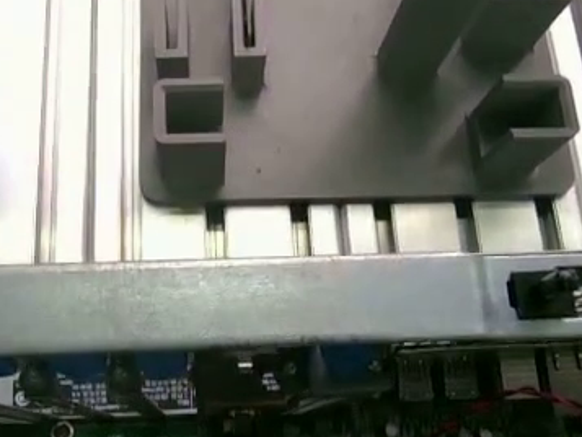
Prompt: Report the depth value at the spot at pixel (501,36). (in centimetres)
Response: The camera is 33.3 centimetres from the spot at pixel (501,36).

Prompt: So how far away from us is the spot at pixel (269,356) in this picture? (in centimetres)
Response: Around 15.2 centimetres.

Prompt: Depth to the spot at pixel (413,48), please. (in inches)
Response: Looks like 12.3 inches.

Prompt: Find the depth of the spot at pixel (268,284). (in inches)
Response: About 4.6 inches from the camera.

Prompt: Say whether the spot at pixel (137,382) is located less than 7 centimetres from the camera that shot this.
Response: No

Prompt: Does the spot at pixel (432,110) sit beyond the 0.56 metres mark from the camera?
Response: No

